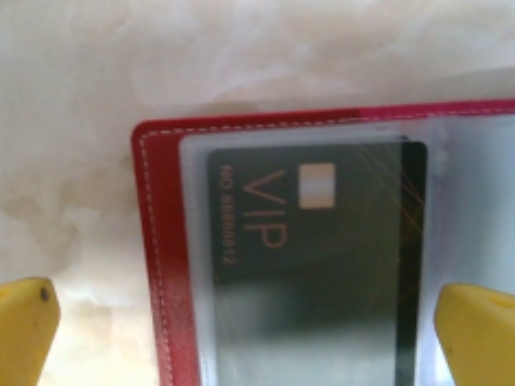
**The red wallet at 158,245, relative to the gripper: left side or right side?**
left

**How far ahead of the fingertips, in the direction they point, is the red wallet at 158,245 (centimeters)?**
1.1 cm

